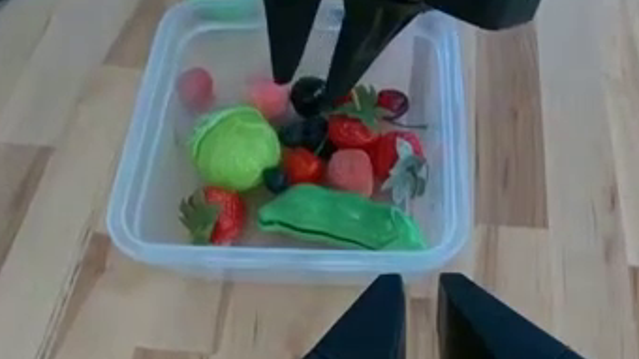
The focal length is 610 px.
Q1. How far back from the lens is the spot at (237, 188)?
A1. 34.6 centimetres.

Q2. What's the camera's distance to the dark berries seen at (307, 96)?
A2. 37.7 centimetres.

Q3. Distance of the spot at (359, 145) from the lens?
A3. 34.7 centimetres.

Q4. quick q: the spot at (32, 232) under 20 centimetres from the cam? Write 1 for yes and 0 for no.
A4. 0

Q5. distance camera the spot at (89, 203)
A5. 37.3 centimetres.

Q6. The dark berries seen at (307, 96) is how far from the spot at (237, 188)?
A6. 7.4 centimetres.

